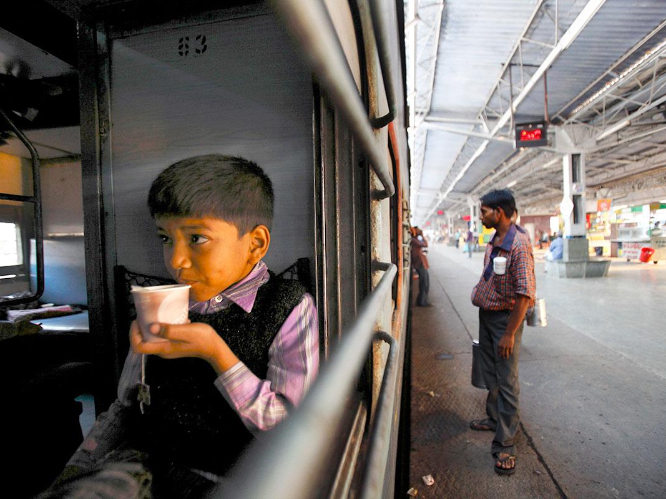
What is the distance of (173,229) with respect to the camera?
1.19 metres

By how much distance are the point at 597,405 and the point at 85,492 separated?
366 cm

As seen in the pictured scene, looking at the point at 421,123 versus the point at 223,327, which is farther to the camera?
the point at 421,123

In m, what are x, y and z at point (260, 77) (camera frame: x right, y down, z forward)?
(-0.35, -0.84, 1.65)

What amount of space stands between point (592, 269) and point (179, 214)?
12030 mm

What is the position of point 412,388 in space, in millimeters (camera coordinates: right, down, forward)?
(844, 1465, 3493)

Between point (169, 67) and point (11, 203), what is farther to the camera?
point (11, 203)

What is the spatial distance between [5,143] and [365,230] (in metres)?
3.72

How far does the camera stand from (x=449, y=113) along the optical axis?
37.0ft

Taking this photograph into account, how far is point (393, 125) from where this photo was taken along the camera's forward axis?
6.51 feet

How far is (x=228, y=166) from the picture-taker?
1296mm

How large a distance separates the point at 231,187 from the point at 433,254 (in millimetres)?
26506

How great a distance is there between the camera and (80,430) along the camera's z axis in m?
2.36

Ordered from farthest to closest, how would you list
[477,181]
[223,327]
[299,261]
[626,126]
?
[477,181]
[626,126]
[299,261]
[223,327]

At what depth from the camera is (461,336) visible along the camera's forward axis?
5.03m

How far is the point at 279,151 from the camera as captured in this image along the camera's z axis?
1620mm

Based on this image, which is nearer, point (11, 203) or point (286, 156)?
point (286, 156)

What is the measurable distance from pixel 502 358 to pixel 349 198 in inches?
70.5

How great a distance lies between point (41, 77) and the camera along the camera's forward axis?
9.04ft

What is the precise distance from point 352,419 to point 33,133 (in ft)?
14.1

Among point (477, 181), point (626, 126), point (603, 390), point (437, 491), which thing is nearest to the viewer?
point (437, 491)

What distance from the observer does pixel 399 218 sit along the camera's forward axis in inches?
98.8

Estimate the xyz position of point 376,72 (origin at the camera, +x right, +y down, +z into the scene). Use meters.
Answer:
(0.18, -0.72, 1.35)
